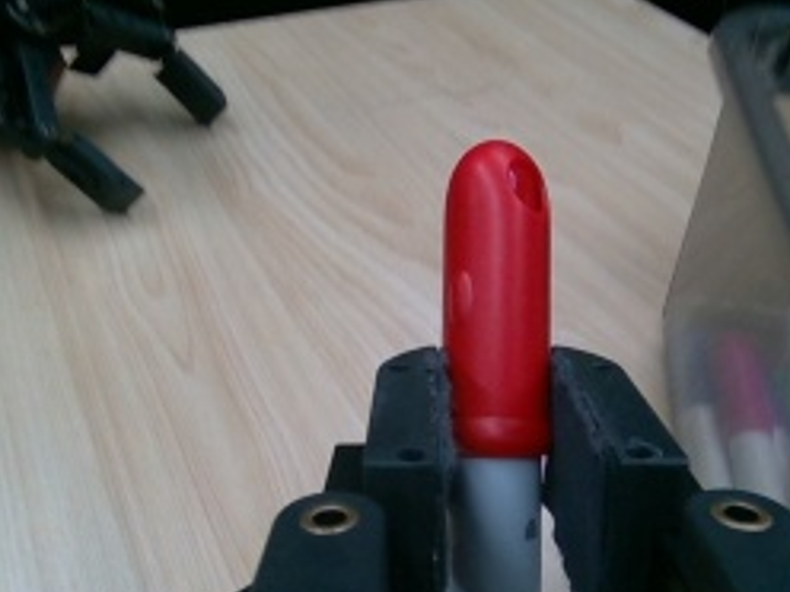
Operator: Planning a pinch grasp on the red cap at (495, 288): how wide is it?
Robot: Around 16 millimeters, I'd say.
